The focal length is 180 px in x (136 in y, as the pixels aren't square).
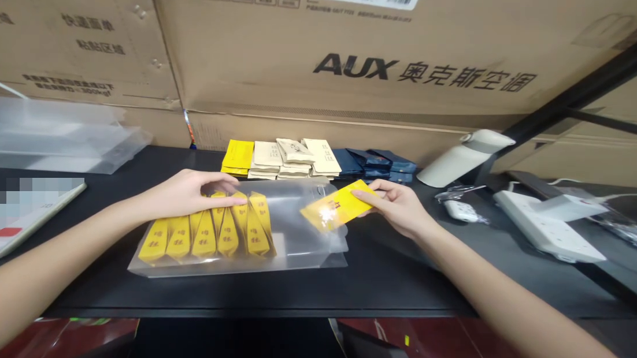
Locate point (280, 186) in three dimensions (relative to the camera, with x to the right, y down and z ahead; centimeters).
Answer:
(-5.8, 1.5, 27.4)

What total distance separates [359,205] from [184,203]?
0.816 feet

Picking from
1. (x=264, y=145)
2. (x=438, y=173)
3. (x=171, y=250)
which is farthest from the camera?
(x=438, y=173)

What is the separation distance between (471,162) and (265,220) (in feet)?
1.512

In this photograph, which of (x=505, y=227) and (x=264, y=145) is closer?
(x=264, y=145)

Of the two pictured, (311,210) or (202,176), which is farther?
(311,210)

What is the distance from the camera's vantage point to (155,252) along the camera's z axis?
15.7 cm

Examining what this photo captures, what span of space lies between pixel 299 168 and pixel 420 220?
0.673ft

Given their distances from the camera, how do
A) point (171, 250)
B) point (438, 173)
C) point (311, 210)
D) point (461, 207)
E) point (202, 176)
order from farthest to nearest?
point (438, 173) > point (461, 207) > point (311, 210) > point (202, 176) > point (171, 250)

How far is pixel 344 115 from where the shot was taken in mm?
397

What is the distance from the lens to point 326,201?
288 millimetres

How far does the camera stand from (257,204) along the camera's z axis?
24.6 centimetres

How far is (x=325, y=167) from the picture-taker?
0.370 m

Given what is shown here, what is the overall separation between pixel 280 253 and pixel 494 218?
19.03 inches

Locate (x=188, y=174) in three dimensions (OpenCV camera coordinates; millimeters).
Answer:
(-162, -7, 200)

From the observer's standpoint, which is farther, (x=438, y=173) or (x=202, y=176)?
(x=438, y=173)

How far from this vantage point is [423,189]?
1.769ft

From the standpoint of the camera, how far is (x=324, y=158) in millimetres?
387

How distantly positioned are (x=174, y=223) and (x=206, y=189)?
7.6 centimetres

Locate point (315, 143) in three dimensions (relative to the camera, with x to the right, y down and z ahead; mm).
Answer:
(-8, -104, 414)

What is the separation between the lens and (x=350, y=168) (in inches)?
16.18

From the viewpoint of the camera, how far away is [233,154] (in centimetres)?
35.8

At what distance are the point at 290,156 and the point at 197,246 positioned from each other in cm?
23.1
